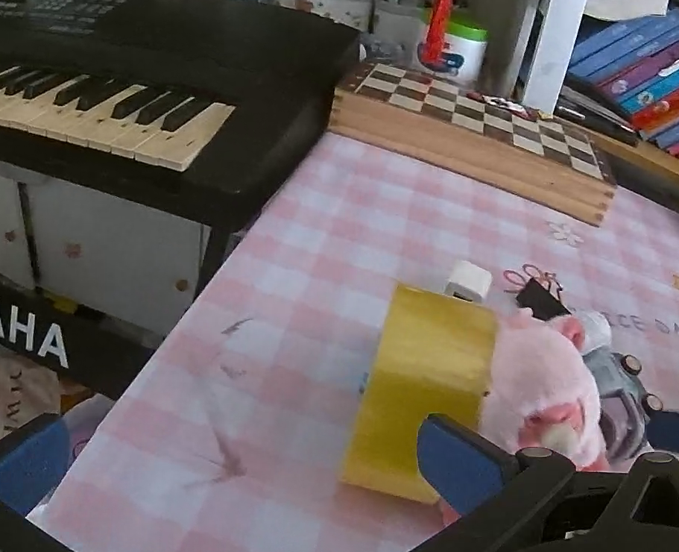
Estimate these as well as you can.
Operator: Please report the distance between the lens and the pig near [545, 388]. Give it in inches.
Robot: roughly 7.3 inches
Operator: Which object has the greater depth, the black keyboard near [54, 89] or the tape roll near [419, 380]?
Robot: the black keyboard
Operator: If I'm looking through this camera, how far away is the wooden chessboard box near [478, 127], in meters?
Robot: roughly 0.506 meters
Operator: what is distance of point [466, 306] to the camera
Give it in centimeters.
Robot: roughly 21.6 centimeters
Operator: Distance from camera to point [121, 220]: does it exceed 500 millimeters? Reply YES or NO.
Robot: YES
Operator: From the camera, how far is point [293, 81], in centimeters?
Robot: roughly 51.0 centimeters
